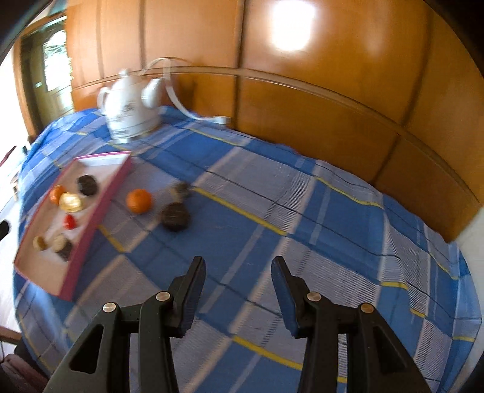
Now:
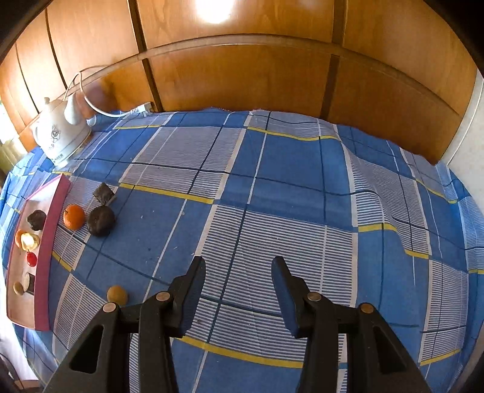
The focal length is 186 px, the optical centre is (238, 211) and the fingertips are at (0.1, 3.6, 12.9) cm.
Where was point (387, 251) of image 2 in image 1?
[397, 305]
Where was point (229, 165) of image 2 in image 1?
[300, 207]
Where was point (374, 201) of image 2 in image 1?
[398, 265]
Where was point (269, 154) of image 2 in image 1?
[332, 207]
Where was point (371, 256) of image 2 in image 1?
[386, 305]
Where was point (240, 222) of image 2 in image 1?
[303, 257]
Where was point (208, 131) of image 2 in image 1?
[283, 168]
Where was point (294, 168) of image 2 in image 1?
[348, 224]
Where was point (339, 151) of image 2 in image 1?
[381, 218]
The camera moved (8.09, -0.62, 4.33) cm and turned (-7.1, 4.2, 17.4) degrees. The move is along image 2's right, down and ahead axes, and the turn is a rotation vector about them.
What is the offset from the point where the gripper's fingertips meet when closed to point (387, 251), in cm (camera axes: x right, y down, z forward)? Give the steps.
In image 1: (397, 305)
Lens distortion: too large to triangulate
Estimated depth ≈ 15.5 cm
Right of the camera ≈ 16.6 cm
Down from the camera ≈ 4.5 cm
From the fingertips = (right, down, depth) − fingertips = (16.6, 4.5, 15.5) − (0.1, 3.6, 12.9) = (16.5, 0.9, 2.6) cm
Between the fingers? no
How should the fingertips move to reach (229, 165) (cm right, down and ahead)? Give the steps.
In image 1: (300, 207)
Lens distortion: small
Corrected for the turn = (300, 207) rotated by (7.1, -4.2, -17.4) degrees = (279, 168)
Shift in x = 279 − 229 = 50 px
Pixels from centre = 279 − 238 = 41 px
Depth = (focal length × move right − pixels from centre × move ahead) / shift = (186 × 8.09 − 41 × 4.33) / 50 = (1504.74 − 177.53) / 50 = 1327.21 / 50 = 26.5 cm
Right of the camera ≈ -1.3 cm
Down from the camera ≈ -6.7 cm
From the fingertips = (right, down, depth) − fingertips = (-1.3, -6.7, 26.5) − (0.1, 3.6, 12.9) = (-1.4, -10.3, 13.6) cm
Between the fingers? no
